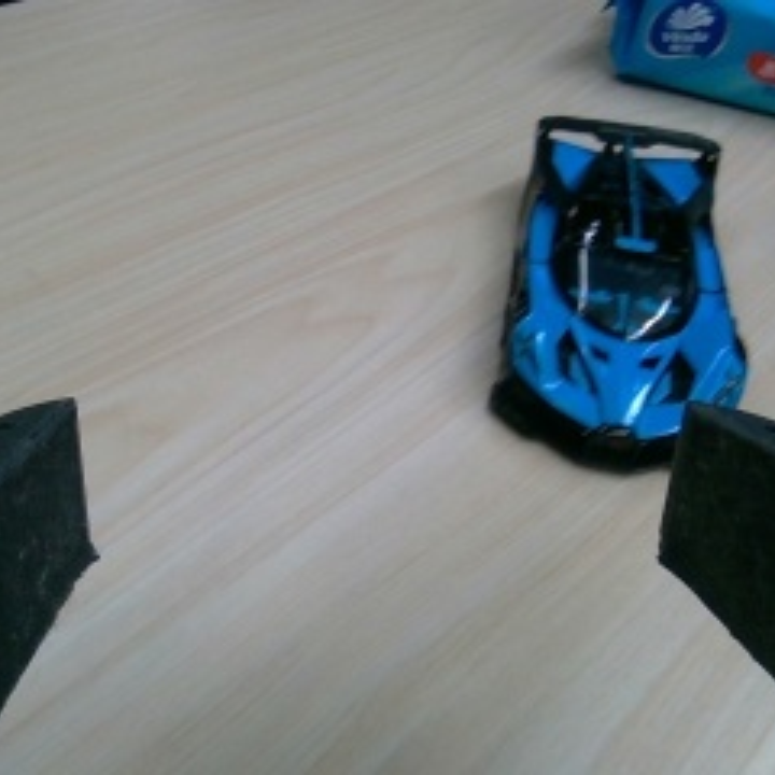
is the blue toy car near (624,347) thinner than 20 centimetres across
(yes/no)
yes
